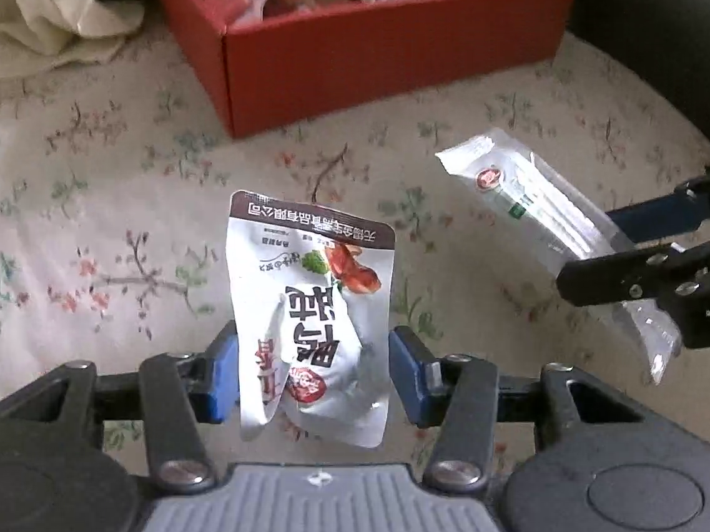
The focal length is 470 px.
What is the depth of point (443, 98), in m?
0.30
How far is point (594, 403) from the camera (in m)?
0.08
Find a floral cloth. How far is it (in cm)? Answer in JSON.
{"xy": [56, 211], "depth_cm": 22.7}
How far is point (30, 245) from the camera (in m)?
0.21
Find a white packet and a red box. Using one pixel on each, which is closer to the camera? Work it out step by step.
White packet: at (309, 270), depth ≈ 16.0 cm
Red box: at (271, 73), depth ≈ 23.7 cm
Depths: 16.0 < 23.7
Closer to the camera: white packet
